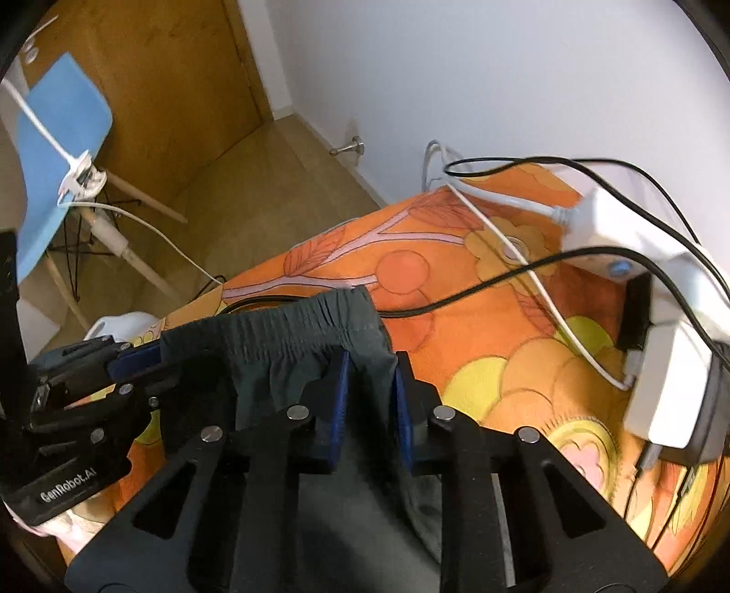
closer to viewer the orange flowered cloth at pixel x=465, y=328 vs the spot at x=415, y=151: the orange flowered cloth at pixel x=465, y=328
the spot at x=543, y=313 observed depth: 13.0 centimeters
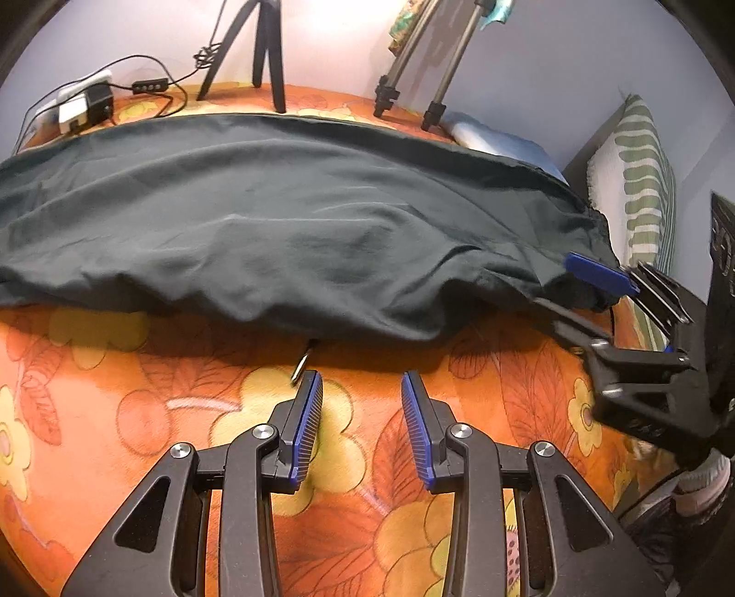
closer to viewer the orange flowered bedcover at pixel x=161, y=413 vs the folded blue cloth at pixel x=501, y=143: the orange flowered bedcover
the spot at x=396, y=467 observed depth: 11.7 centimeters
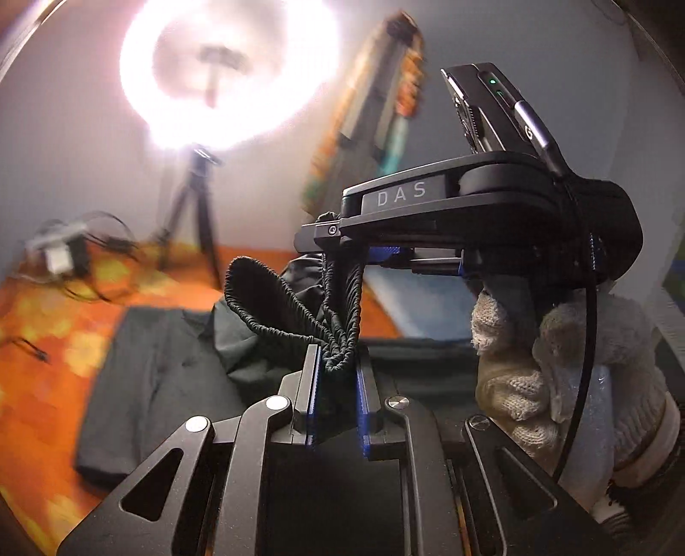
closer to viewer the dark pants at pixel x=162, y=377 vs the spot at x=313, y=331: the spot at x=313, y=331
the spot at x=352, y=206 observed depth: 10.2 centimeters
